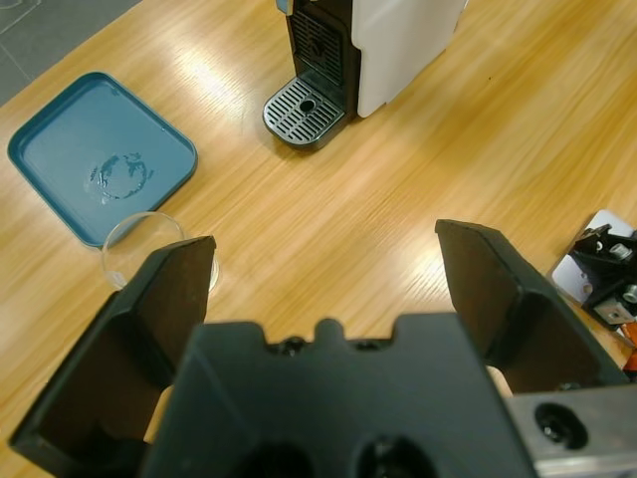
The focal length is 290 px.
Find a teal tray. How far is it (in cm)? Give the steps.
Position in the image: (101, 153)
Opposite edges: (48, 203), (152, 111)
Apparent size = √((152 - 48)² + (203 - 111)²) = 139 px
Physical size ≈ 17.1 cm
Depth = focal length × physical size / apparent size = 290 × 17.1 / 139 = 35.7 cm
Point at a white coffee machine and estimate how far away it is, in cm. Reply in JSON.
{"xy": [383, 45], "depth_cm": 28.8}
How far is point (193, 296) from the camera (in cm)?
10.1
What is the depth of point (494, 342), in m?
0.084
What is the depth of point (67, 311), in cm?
32.3
